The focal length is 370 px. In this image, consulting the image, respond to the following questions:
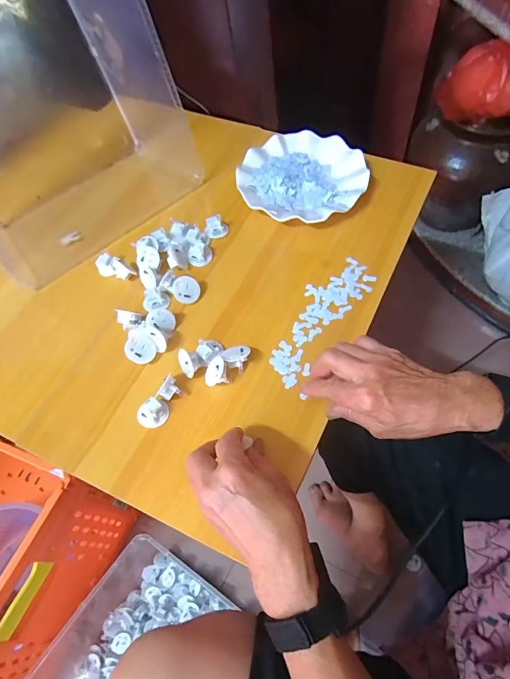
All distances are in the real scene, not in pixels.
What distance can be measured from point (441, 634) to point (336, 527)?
0.382 metres

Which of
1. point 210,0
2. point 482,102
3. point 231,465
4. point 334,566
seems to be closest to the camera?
point 231,465

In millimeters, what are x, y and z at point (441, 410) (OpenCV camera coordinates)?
(162, 67, 293)

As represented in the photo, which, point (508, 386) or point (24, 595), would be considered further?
point (24, 595)

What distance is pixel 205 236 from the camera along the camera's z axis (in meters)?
0.545

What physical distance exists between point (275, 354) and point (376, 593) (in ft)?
2.008

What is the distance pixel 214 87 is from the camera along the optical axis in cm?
69.0

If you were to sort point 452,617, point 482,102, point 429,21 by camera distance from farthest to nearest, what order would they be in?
1. point 429,21
2. point 482,102
3. point 452,617

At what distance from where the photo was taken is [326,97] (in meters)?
1.150

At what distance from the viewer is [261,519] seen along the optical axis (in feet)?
0.853

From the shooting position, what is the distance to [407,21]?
933mm

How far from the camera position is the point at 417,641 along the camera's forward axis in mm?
342

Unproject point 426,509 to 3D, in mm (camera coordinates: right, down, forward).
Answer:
(209, 211, 394)

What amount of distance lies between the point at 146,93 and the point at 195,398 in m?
0.655

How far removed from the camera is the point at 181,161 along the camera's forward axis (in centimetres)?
61.8

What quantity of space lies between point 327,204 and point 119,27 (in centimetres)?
47.2

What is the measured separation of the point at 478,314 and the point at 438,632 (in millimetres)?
900

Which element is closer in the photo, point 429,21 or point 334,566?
point 334,566

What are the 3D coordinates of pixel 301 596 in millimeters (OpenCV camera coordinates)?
(35, 187, 232)

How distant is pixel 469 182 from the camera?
0.947 m

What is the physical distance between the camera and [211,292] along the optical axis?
498 mm

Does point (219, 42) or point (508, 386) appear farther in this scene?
point (219, 42)

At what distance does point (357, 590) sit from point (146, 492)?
0.590 metres
